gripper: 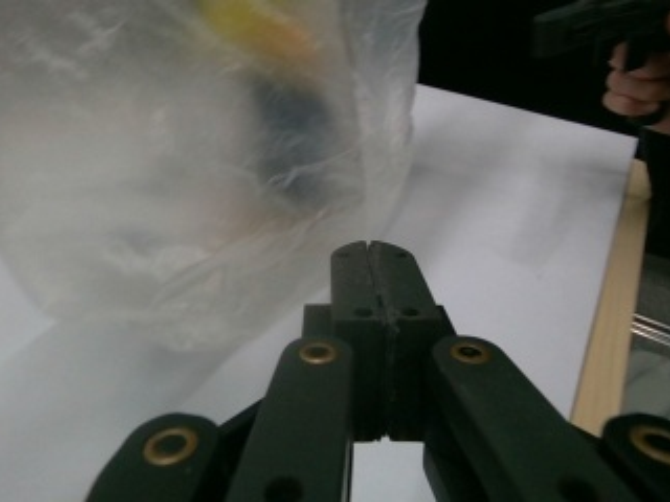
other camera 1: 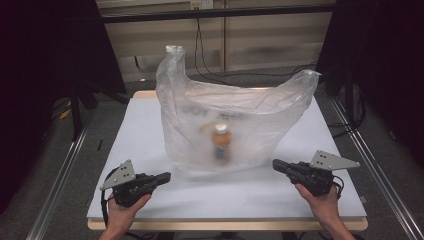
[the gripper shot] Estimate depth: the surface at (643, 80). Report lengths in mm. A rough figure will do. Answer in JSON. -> {"estimate_mm": 339}
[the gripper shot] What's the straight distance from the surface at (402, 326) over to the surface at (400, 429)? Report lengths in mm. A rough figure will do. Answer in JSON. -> {"estimate_mm": 19}
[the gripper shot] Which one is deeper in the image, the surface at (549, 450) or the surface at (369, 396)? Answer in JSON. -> {"estimate": "surface at (369, 396)"}
